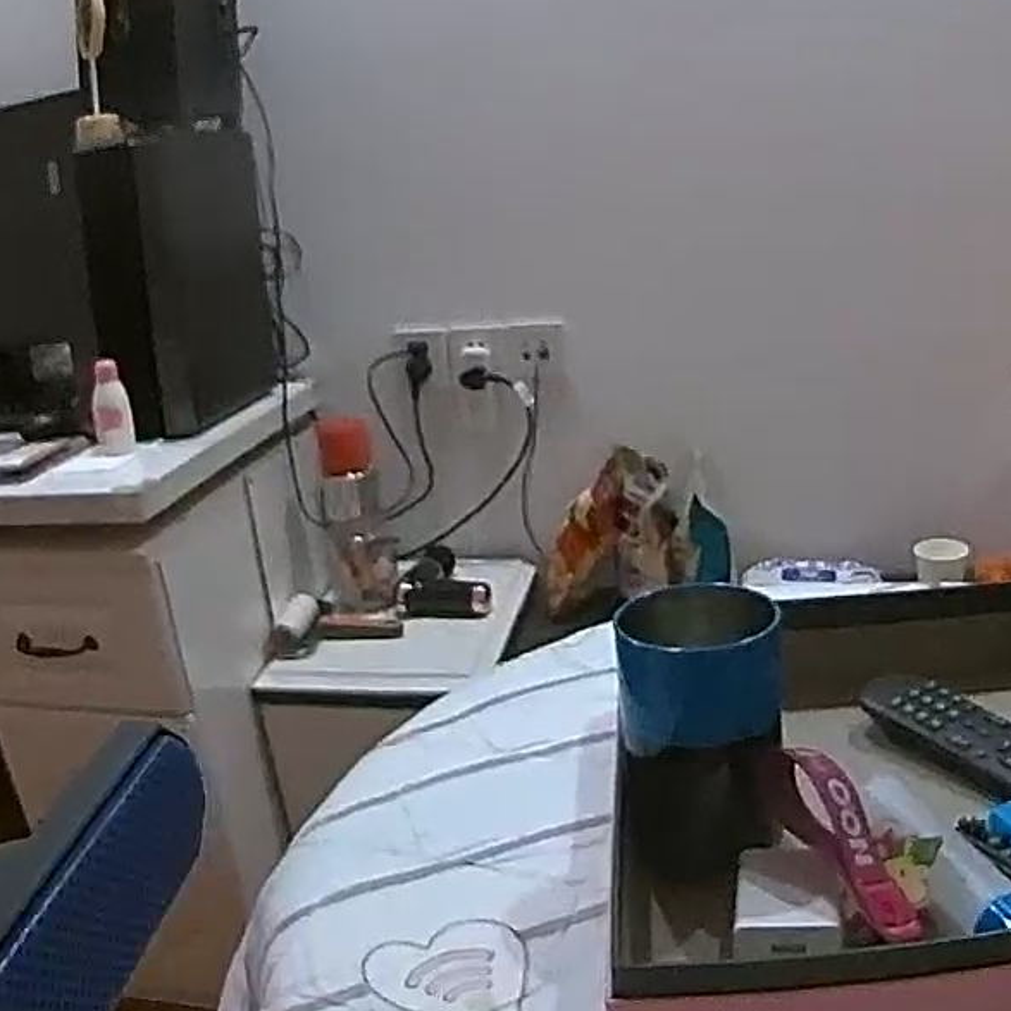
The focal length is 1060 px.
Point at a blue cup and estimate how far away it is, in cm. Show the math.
Location: (691, 684)
Edge pixels: (619, 673), (781, 665)
Apparent size = sqrt((781 - 619)^2 + (673 - 665)^2) = 162 px
True size ≈ 5.9 cm
Depth = focal length * true size / apparent size = 1060 * 5.9 / 162 = 38.6 cm
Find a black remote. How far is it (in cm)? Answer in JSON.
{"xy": [1006, 762], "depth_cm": 43.6}
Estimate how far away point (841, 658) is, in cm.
53.5
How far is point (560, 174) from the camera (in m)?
1.378
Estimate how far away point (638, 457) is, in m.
1.407
